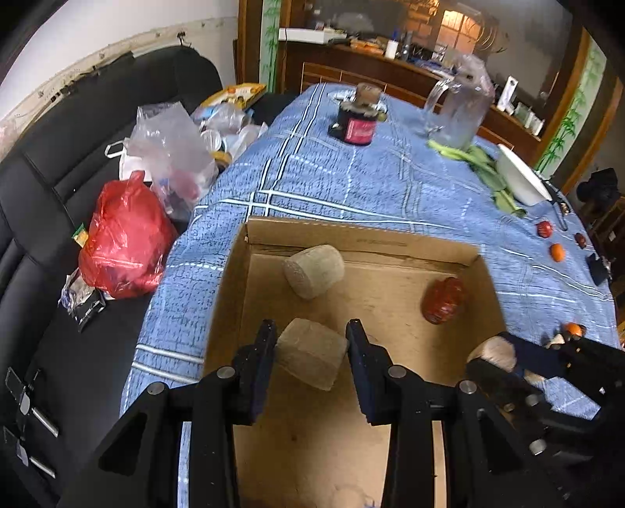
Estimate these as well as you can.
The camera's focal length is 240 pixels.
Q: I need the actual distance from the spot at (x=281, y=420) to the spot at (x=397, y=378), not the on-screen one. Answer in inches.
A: ~3.4 inches
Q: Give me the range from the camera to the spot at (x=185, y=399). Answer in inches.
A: About 2.5 inches.
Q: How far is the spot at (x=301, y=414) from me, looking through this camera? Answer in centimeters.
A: It's about 12.5 centimeters away.
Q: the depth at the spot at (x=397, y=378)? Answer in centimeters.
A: About 7.3 centimeters.
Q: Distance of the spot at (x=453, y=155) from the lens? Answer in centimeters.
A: Estimated at 33.8 centimeters.
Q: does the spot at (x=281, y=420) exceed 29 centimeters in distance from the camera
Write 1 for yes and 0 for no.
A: 0
